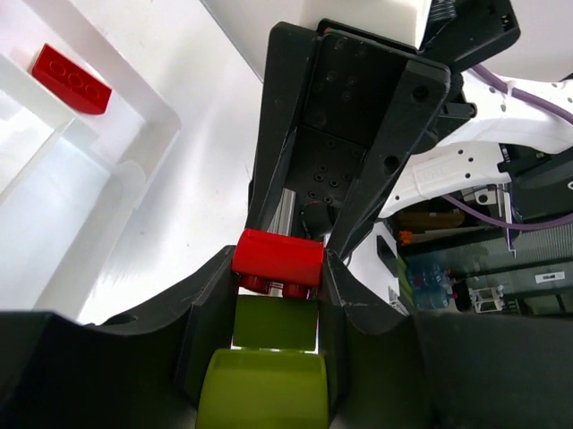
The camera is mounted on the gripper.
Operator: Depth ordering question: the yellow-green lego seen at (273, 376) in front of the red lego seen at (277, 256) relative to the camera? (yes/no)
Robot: Yes
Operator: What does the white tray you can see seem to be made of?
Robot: The white tray seems to be made of smooth plastic.
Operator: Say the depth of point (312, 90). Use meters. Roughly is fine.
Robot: 0.18 m
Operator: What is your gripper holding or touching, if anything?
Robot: A yellow-green toy brick
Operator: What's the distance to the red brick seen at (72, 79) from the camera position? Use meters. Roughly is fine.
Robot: 0.32 m
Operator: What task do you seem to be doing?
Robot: Handling and assembling toy bricks
